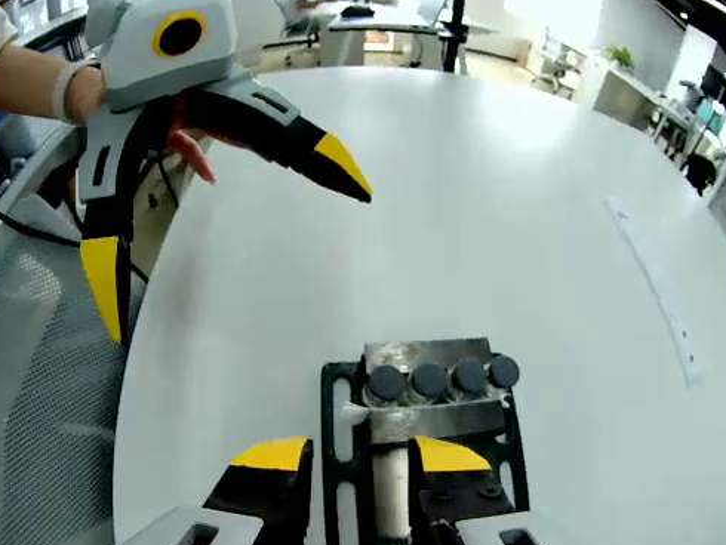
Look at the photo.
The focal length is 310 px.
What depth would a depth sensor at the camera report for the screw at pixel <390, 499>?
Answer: 14 cm.
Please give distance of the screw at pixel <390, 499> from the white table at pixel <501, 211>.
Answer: 30 cm.
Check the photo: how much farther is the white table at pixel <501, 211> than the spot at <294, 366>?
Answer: 11 cm.
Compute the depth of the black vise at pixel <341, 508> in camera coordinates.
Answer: 16 cm.
